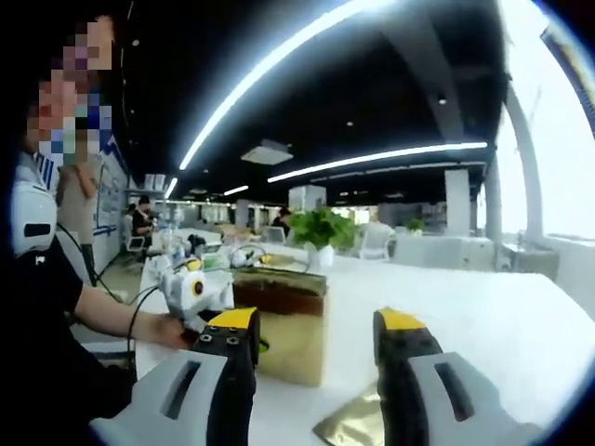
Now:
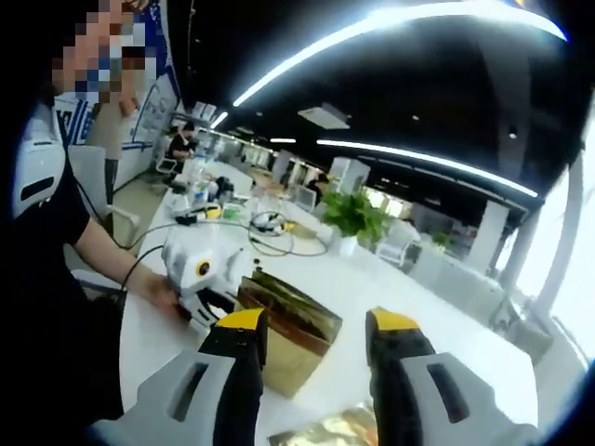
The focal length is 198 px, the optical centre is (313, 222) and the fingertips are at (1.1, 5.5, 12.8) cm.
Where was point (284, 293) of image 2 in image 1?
[270, 273]
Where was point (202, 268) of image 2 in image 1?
[197, 287]
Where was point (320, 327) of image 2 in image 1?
[314, 287]
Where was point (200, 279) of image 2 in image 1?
[197, 299]
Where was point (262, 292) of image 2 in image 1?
[252, 279]
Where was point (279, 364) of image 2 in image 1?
[287, 350]
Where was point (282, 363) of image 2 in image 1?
[289, 349]
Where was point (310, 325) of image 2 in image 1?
[301, 290]
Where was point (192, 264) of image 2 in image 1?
[187, 284]
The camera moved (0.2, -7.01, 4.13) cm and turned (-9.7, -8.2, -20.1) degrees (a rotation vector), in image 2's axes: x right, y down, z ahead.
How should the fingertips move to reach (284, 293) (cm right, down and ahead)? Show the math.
In image 1: (270, 273)
Lens distortion: small
Corrected for the turn = (270, 273) rotated by (9.7, 8.2, 20.1) degrees = (291, 226)
Parallax in y = 226 - 293 = -67 px
Pixels from centre = 226 - 222 = 4 px
Depth = (focal length · move down - pixels from centre · move ahead) / parallax = (198 · (-7.01) - 4 · 4.13) / (-67) = (-1387.98 - 16.52) / (-67) = -1404.5 / (-67) = 21.0 cm
Right of the camera ≈ -3.3 cm
Down from the camera ≈ 8.0 cm
Offset = (right, down, depth) - fingertips = (-3.3, 8.0, 21.0) - (1.1, 5.5, 12.8) = (-4.4, 2.5, 8.2) cm
Is that point where the fingertips would close? no
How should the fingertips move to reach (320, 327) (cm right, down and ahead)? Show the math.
In image 1: (314, 287)
Lens distortion: too large to triangulate
Estimated depth ≈ 17.8 cm
Right of the camera ≈ 0.7 cm
Down from the camera ≈ 10.5 cm
Offset = (right, down, depth) - fingertips = (0.7, 10.5, 17.8) - (1.1, 5.5, 12.8) = (-0.4, 5.0, 5.0) cm
Is that point where the fingertips would close? no
